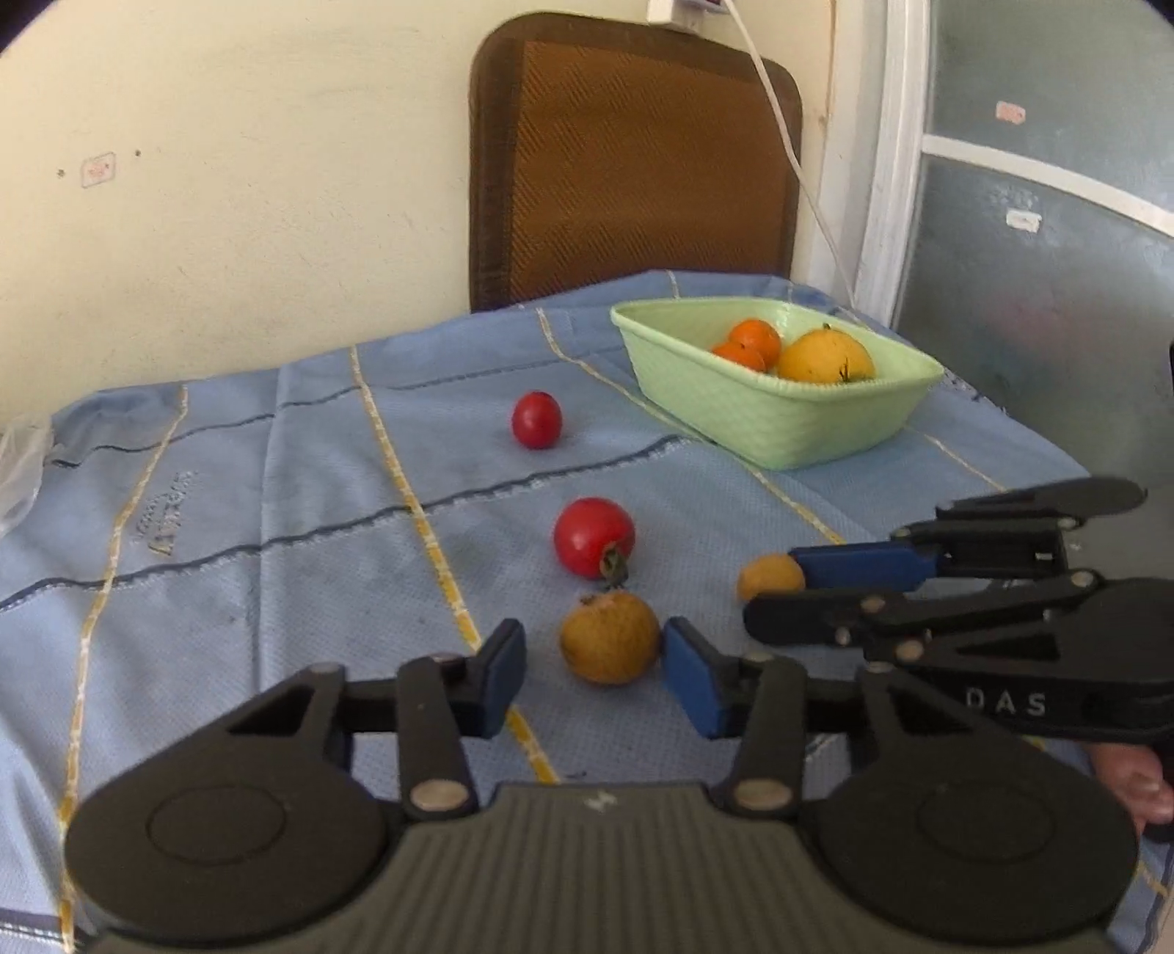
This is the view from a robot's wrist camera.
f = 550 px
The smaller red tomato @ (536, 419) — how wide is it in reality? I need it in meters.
about 0.03 meters
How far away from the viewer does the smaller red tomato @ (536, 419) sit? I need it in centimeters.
about 27 centimeters
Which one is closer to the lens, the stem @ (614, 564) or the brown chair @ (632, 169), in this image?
the stem
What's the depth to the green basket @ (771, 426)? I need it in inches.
about 10 inches
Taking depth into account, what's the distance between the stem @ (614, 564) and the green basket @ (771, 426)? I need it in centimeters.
about 12 centimeters
